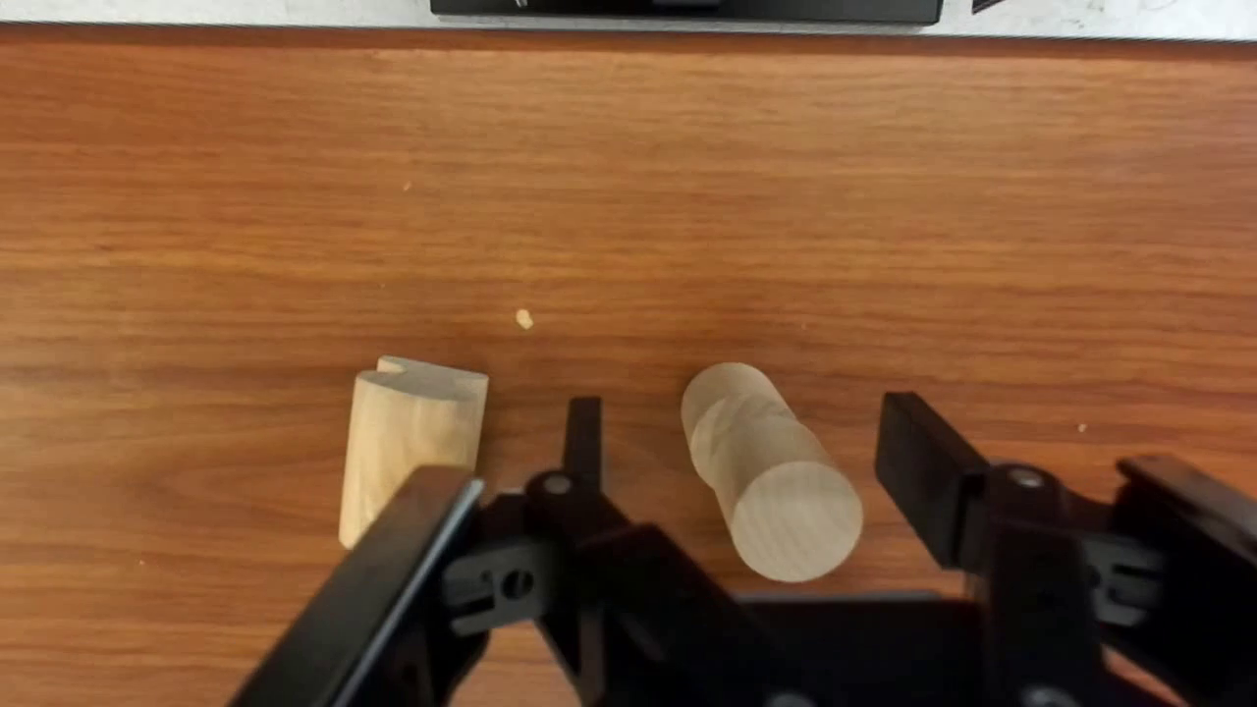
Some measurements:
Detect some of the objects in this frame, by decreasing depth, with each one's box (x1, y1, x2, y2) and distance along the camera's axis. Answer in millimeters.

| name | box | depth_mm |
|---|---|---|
| notched wooden block | [339, 356, 488, 548] | 187 |
| wooden cylinder | [682, 363, 863, 581] | 147 |

